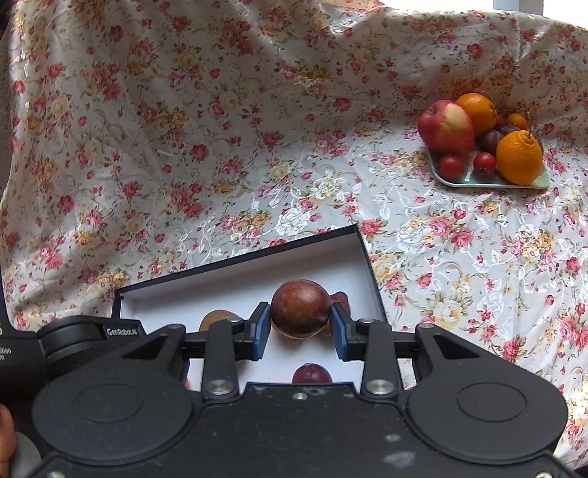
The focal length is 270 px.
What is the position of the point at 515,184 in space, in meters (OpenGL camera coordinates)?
(0.272, 0.072, -0.265)

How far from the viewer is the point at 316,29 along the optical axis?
29.9 centimetres

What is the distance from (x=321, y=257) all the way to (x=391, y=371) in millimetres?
226

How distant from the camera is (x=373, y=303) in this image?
0.835 feet

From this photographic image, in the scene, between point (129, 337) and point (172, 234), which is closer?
point (129, 337)

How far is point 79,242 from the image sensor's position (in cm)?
28.4

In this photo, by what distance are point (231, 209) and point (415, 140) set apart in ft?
0.94

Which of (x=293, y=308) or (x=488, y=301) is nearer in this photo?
(x=293, y=308)

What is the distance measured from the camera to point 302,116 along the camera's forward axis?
38.5 cm

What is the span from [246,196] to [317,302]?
0.968ft

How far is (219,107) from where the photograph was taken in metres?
0.35

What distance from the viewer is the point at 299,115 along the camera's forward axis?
15.10 inches

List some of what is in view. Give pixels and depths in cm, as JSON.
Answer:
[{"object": "pale green tray", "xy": [493, 180], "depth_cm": 28.6}, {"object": "apple", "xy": [445, 127], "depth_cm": 27.2}, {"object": "dark red plum", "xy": [300, 308], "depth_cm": 12.5}]

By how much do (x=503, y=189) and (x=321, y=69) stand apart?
11.82 inches

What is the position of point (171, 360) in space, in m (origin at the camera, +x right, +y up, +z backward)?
(-0.037, -0.034, -0.067)

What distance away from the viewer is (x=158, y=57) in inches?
10.86

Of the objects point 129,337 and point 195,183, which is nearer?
point 129,337

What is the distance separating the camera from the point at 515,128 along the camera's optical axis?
0.28 meters
